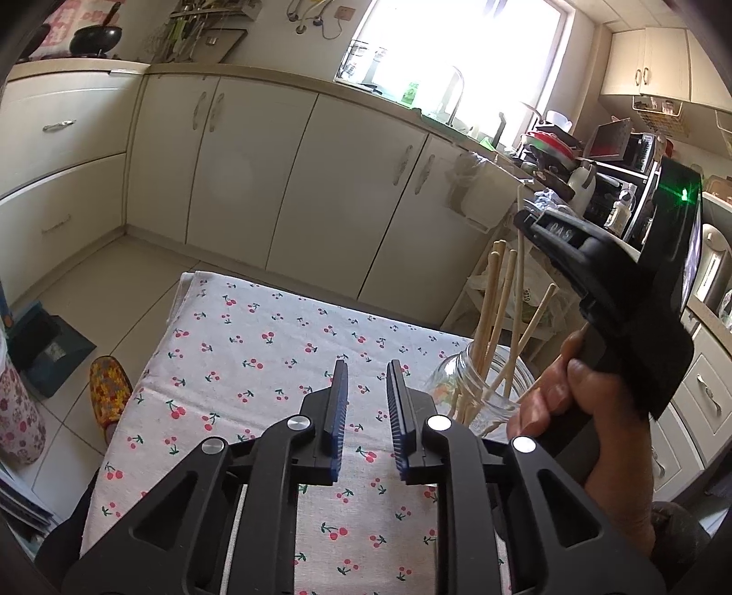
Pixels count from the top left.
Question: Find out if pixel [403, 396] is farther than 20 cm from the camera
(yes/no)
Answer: no

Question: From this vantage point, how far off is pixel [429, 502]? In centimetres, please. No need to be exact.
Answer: About 19 cm from the camera.

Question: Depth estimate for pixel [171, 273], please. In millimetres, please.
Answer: Approximately 896 mm.

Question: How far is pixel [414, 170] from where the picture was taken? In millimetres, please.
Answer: 840 mm, roughly.

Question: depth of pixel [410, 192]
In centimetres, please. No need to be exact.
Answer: Pixel [410, 192] sits about 88 cm away.

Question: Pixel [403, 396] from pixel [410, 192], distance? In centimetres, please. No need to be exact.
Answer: My estimate is 88 cm.

